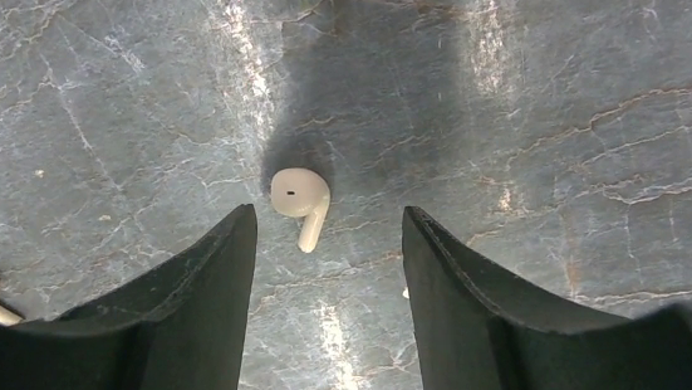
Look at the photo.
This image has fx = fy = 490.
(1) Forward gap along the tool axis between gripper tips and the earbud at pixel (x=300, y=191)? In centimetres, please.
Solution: About 0.5 cm.
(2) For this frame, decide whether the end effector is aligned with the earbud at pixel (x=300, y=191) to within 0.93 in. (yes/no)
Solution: Yes
